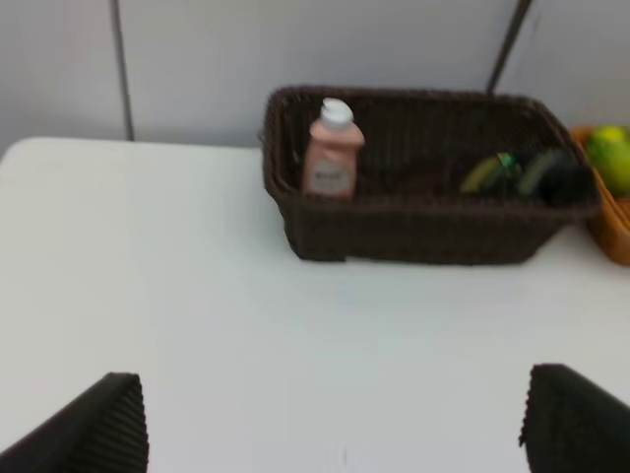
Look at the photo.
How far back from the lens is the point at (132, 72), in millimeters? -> Maybe 646 mm.
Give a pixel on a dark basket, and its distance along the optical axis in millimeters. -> (423, 222), 508 mm
